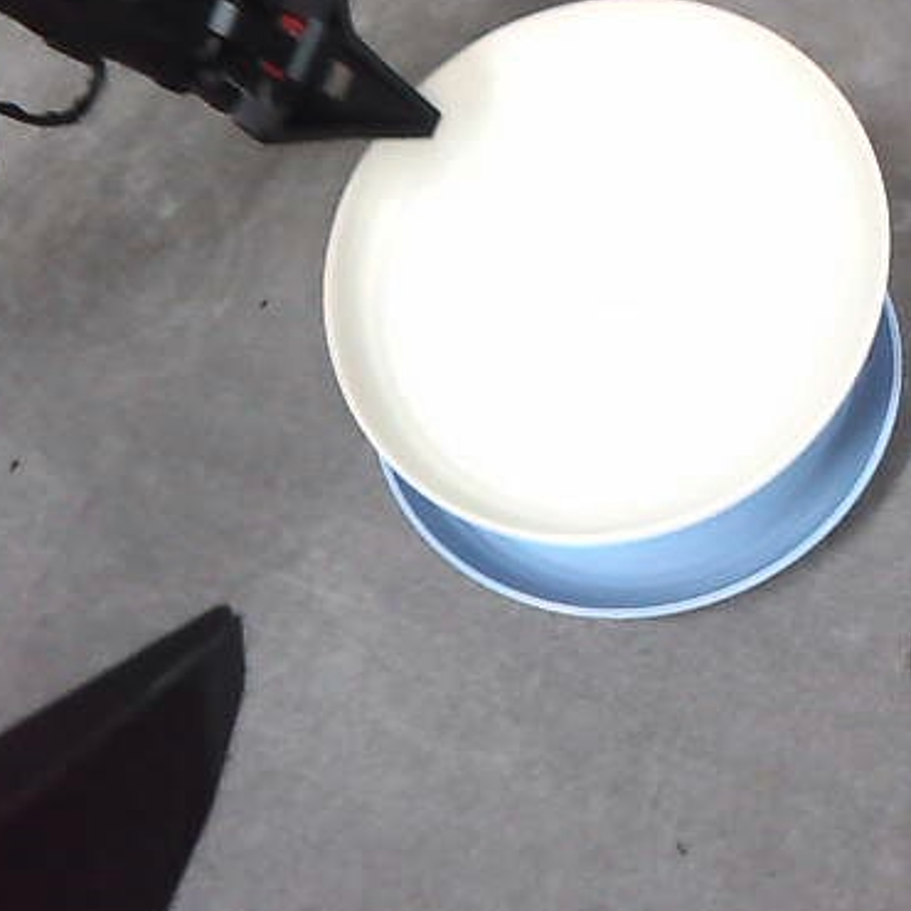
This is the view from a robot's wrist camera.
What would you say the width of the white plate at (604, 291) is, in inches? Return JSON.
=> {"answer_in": 8}
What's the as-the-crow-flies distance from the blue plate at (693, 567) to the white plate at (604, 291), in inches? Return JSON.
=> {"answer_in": 4}
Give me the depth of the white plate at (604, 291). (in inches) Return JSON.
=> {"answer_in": 16}
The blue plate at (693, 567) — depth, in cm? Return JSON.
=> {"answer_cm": 39}
